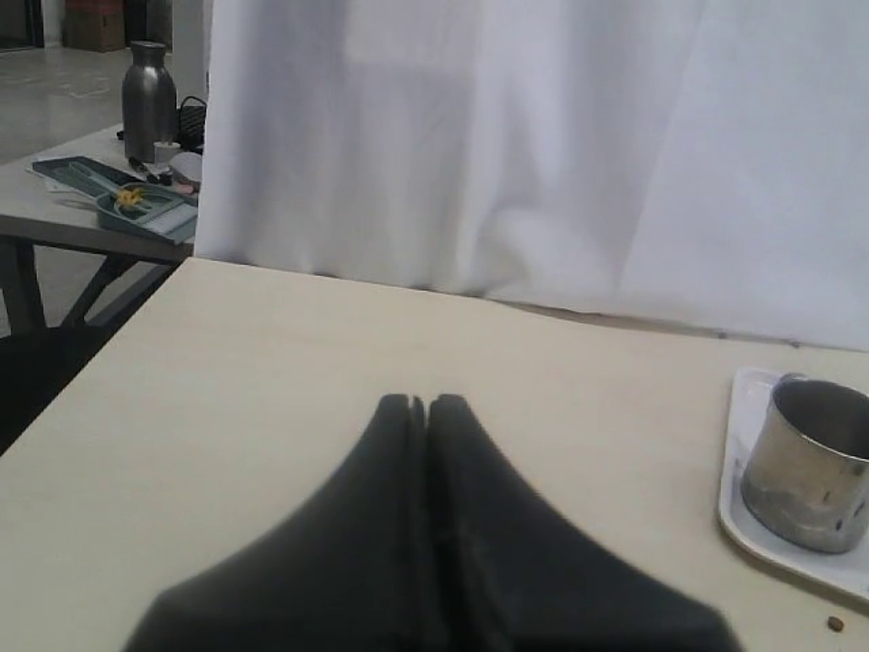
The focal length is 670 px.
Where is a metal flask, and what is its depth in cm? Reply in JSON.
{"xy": [150, 95], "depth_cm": 97.6}
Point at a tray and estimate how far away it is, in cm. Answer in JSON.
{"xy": [843, 573], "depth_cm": 41.3}
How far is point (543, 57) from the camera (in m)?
0.596
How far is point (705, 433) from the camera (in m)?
0.533
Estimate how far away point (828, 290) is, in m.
0.684
